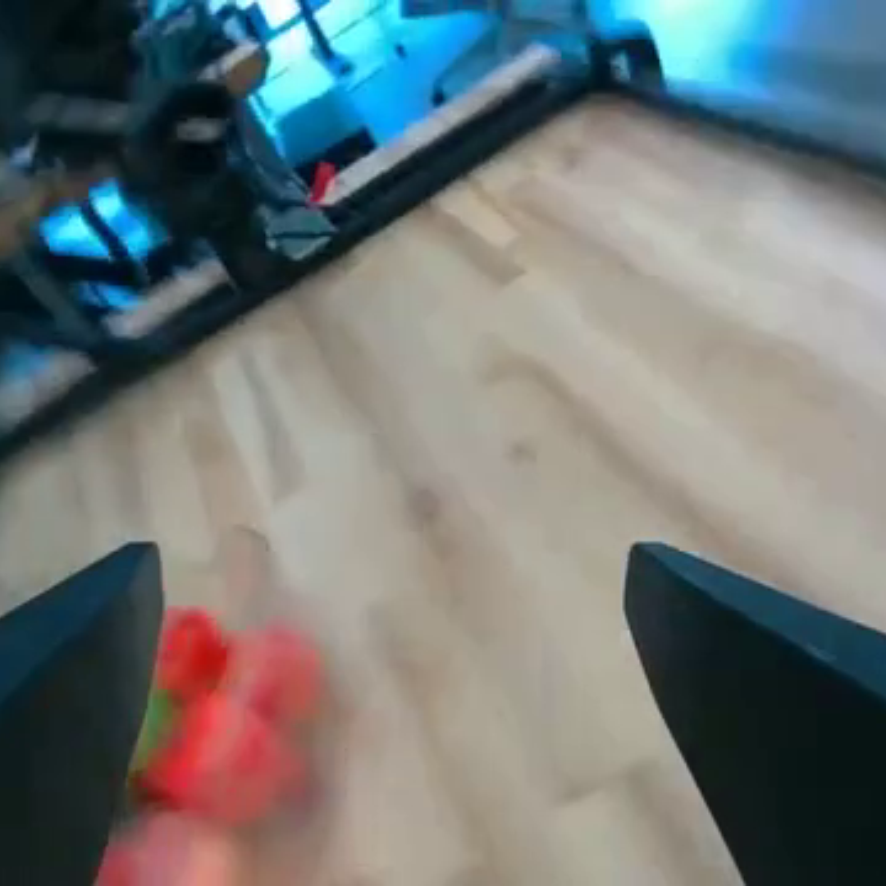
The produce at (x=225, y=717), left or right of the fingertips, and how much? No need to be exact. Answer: 6 cm left
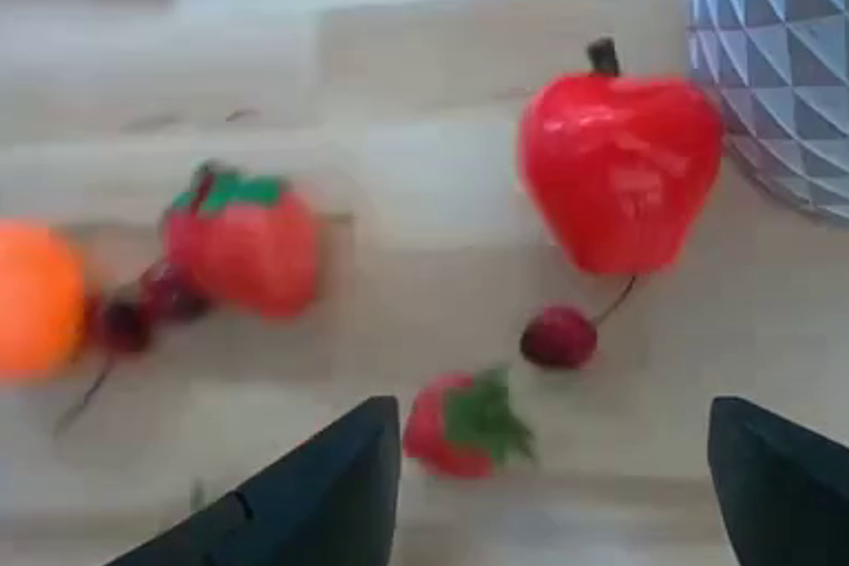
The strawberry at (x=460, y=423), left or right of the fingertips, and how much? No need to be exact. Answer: 2 cm left
